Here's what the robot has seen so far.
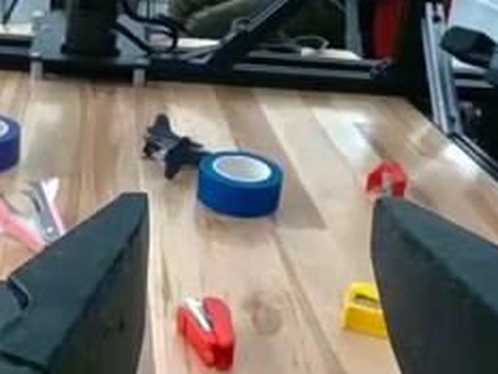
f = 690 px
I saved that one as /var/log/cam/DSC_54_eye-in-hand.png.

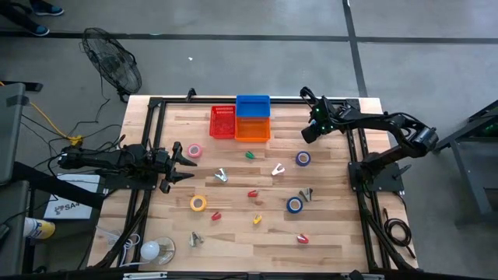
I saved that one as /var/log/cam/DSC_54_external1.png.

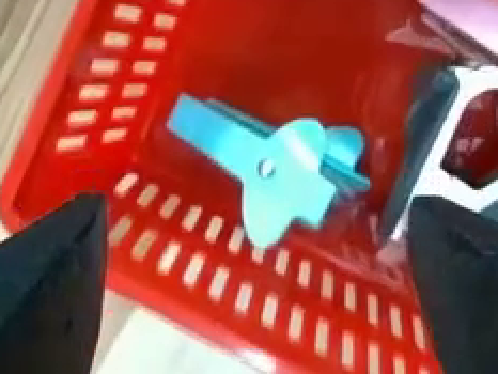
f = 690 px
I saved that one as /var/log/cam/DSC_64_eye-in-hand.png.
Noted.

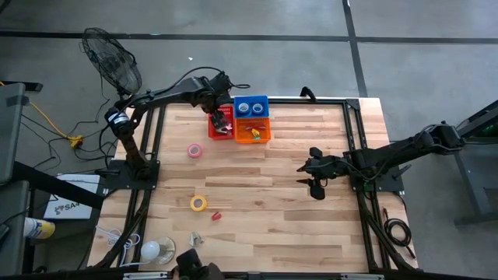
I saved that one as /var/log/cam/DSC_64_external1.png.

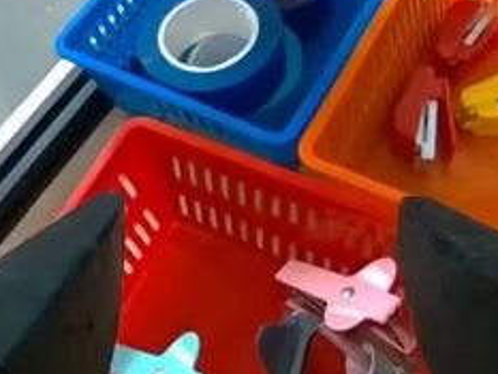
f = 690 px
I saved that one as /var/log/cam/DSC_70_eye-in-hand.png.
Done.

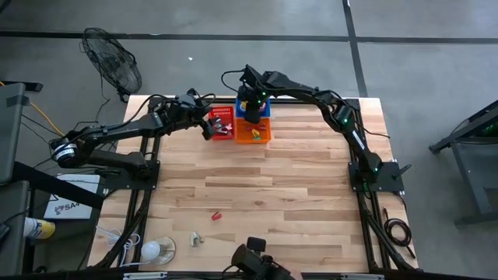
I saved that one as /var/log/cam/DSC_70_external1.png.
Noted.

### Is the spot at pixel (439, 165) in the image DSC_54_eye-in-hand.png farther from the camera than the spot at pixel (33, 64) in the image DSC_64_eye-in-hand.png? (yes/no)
yes

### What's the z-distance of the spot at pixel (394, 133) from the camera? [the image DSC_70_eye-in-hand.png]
~29.2 centimeters

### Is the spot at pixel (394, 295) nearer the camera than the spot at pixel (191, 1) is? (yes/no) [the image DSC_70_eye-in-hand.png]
yes

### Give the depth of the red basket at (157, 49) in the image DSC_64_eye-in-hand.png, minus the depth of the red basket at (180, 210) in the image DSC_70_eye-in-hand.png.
-9.9 centimeters

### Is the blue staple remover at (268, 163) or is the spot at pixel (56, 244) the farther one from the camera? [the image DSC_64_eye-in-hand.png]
the blue staple remover at (268, 163)

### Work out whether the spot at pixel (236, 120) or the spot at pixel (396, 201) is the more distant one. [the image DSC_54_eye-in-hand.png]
the spot at pixel (236, 120)

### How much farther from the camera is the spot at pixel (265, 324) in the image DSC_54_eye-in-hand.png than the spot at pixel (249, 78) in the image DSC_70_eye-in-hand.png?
13.2 centimeters

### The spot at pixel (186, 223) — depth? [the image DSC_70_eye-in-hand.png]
~29.2 centimeters

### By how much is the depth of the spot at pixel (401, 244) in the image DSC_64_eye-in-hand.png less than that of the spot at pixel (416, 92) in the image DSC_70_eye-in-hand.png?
9.2 centimeters

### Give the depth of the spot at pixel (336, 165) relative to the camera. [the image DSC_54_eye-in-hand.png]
~61.5 centimeters

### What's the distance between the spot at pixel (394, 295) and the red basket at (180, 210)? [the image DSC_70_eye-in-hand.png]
~9.9 centimeters

